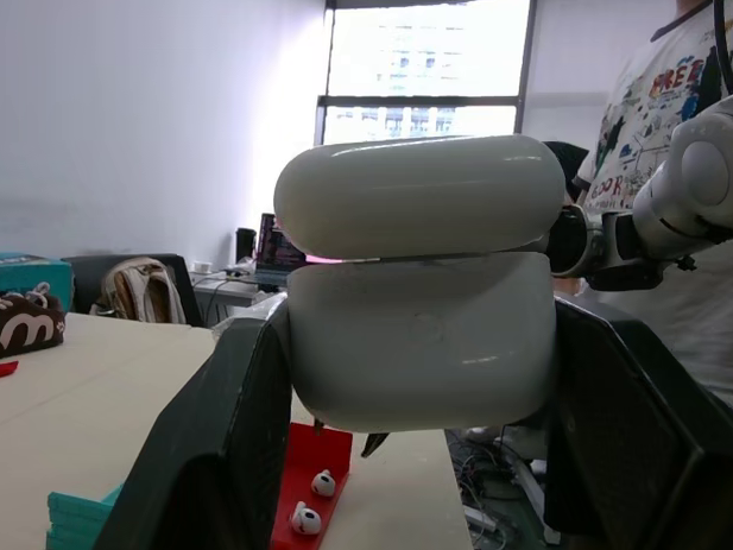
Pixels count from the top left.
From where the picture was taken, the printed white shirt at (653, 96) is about 78.0 centimeters away.
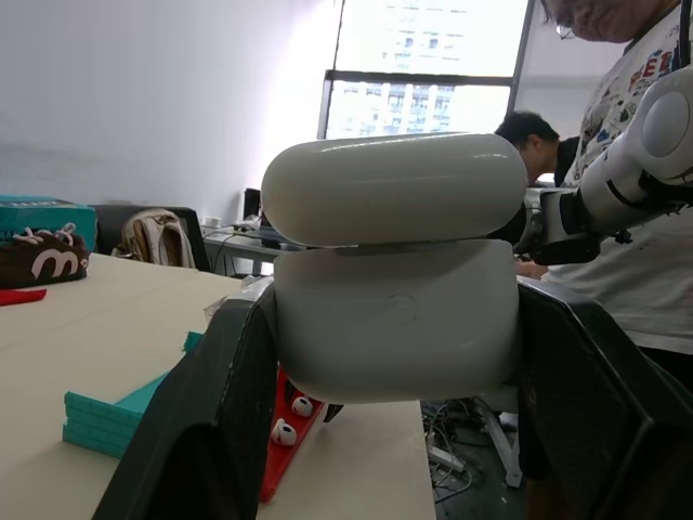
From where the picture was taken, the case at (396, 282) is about 8.8 centimeters away.
